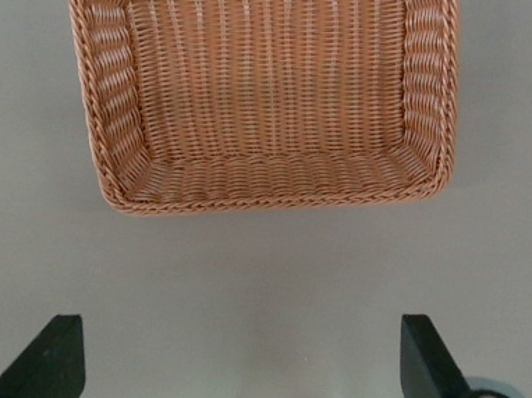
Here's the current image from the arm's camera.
Tell me how far the end effector's fingertips are from the brown basket seen at (440, 75). Measure in mm.
Answer:
around 390 millimeters
